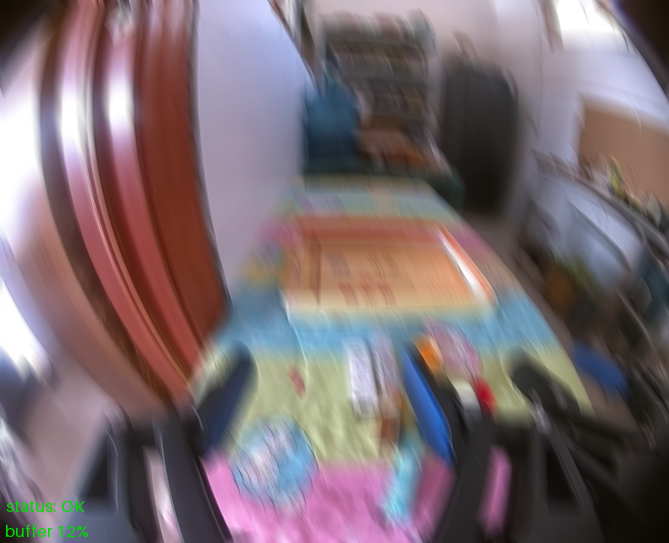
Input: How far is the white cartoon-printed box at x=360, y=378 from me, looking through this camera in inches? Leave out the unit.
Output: 10.0
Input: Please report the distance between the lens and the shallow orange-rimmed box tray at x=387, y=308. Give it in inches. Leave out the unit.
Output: 12.8
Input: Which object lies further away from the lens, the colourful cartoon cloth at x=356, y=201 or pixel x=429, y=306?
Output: colourful cartoon cloth at x=356, y=201
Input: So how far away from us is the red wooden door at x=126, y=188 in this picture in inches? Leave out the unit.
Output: 6.7
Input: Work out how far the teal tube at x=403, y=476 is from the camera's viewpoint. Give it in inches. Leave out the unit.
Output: 6.5
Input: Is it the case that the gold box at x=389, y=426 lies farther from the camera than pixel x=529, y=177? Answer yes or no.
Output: No.
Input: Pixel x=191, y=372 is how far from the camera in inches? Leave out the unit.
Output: 12.8
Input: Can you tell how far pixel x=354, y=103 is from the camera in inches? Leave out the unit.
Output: 39.1
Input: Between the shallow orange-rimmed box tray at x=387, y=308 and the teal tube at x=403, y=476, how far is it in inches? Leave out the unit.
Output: 8.1
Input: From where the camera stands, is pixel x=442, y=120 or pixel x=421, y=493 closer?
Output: pixel x=421, y=493
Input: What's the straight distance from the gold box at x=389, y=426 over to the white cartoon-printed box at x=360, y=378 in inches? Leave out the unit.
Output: 2.4
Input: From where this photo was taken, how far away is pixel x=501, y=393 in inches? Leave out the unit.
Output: 9.1
